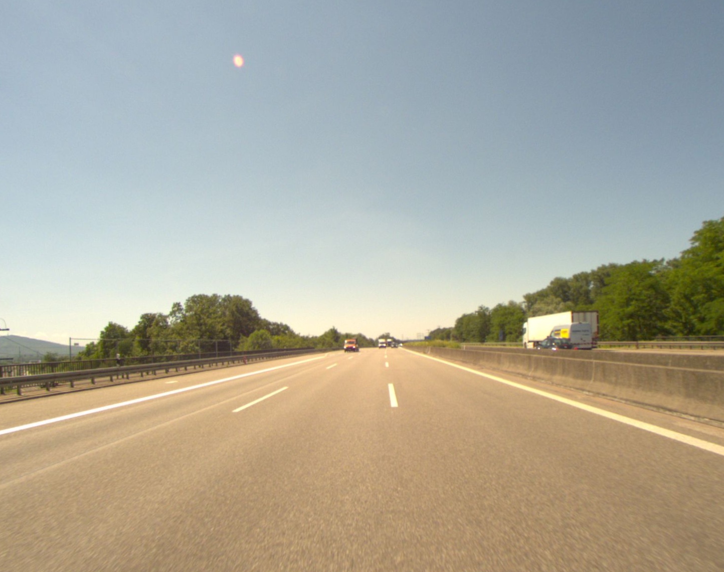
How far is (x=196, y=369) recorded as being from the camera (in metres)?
29.4

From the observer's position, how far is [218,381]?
20.8 metres

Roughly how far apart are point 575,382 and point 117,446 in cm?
1142

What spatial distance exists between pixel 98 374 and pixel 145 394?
171 inches

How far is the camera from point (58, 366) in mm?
18318

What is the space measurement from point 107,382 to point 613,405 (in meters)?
21.0

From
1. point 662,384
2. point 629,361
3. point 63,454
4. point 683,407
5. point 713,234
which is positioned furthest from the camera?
point 713,234

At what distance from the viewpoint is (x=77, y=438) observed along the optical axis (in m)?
8.46

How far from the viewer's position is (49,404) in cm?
1393

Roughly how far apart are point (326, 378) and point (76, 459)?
573 inches

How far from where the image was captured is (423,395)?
13.5 meters

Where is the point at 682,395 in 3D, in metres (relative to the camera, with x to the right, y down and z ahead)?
(5.86, 2.04, 8.10)

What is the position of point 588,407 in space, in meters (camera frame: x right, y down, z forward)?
(5.13, 2.78, 9.99)

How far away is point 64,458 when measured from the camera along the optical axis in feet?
22.2

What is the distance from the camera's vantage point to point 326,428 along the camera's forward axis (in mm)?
8517

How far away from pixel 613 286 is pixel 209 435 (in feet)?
208

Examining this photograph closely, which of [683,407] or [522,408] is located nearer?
[683,407]

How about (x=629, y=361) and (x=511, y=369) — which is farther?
(x=511, y=369)

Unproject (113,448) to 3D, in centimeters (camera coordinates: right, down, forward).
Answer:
(-421, 278, 747)

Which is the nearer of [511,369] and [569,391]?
[569,391]

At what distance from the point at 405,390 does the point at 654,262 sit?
53740 millimetres

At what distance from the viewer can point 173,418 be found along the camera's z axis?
10.5 meters

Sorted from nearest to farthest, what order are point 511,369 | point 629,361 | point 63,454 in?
point 63,454, point 629,361, point 511,369
